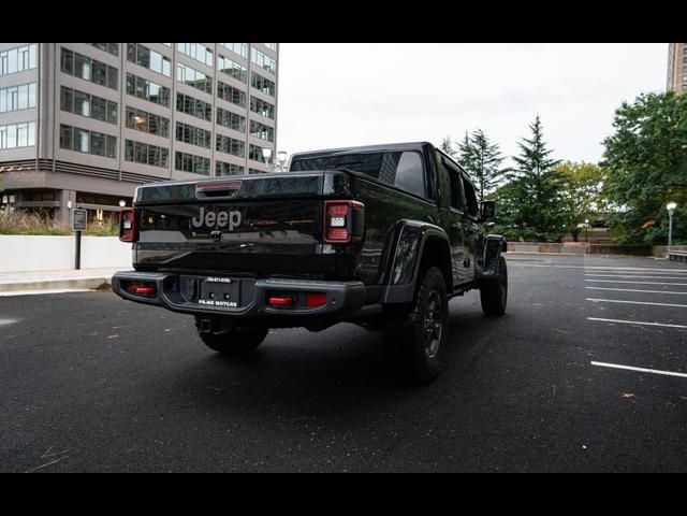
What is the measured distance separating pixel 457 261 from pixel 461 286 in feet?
1.12

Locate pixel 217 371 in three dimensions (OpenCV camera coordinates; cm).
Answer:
(-112, 101, 407)

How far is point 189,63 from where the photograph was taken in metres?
46.5

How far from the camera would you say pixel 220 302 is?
3.06 metres

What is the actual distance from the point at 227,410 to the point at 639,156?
115 ft

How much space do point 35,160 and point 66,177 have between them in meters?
2.20

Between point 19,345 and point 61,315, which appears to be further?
point 61,315

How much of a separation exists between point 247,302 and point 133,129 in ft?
142

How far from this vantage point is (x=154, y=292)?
3.36 m

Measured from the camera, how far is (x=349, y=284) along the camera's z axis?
2734mm

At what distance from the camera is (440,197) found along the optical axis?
14.6ft

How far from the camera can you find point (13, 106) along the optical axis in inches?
1364

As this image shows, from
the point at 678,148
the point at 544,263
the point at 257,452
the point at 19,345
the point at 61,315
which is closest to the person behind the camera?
the point at 257,452

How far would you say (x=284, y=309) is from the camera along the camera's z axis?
2.80 m

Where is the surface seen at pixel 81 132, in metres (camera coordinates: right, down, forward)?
(-20.71, -9.87, 36.00)

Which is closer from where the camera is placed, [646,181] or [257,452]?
[257,452]

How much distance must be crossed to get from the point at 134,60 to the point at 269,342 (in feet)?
142

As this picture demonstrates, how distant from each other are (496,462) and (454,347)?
8.57 feet

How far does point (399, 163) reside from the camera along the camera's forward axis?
452 cm

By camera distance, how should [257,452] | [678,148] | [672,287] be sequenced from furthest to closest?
[678,148] > [672,287] > [257,452]

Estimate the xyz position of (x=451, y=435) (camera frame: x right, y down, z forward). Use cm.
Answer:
(65, 108, 276)

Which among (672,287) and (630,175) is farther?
(630,175)

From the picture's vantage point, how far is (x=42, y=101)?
110 ft
